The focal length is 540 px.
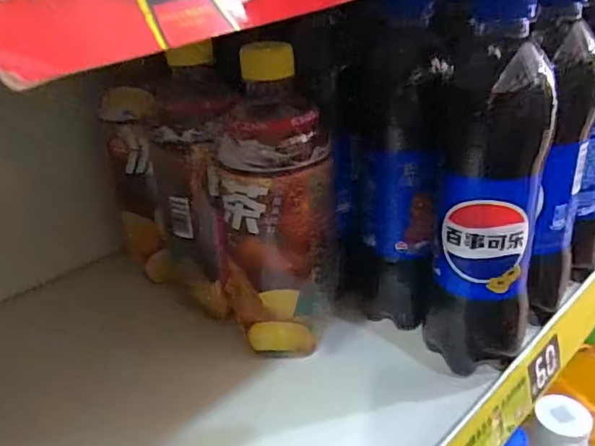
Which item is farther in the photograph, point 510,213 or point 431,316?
point 431,316

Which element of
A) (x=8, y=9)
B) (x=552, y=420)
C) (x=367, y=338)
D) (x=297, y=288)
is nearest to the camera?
(x=8, y=9)

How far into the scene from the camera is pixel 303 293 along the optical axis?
34.5cm

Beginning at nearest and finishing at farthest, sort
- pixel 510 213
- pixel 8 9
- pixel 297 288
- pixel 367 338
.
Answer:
pixel 8 9
pixel 510 213
pixel 297 288
pixel 367 338

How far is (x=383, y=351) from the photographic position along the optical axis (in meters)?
0.379

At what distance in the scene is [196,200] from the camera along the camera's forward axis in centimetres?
36.4

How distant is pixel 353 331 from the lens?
1.311 feet

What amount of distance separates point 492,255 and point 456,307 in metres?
0.052

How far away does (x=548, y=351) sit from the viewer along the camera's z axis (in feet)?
1.184

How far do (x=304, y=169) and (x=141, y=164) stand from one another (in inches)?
6.35

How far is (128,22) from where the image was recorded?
77 millimetres

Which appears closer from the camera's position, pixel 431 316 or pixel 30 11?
pixel 30 11

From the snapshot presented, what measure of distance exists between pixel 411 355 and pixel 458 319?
4.9cm

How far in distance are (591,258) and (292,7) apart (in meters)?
0.398

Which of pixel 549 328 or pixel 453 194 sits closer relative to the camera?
pixel 453 194

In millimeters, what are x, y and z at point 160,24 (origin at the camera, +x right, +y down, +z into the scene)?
(-20, -30, 80)

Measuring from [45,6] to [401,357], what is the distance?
34.1 cm

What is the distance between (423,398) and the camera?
1.116 feet

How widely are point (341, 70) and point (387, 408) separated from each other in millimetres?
218

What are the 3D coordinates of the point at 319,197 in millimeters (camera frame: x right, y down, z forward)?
(13, -15, 319)

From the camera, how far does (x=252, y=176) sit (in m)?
0.304

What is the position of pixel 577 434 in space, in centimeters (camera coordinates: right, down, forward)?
(23.0, 17.4, 44.4)

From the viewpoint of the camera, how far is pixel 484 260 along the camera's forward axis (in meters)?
0.310
